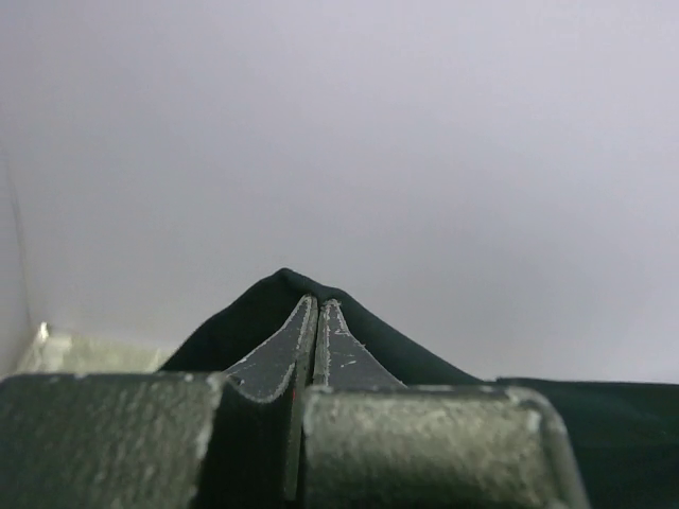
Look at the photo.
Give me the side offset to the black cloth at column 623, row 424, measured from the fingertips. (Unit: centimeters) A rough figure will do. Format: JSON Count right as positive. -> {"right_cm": 25}
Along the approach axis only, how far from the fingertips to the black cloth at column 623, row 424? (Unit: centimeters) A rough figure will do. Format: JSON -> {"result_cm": 3}
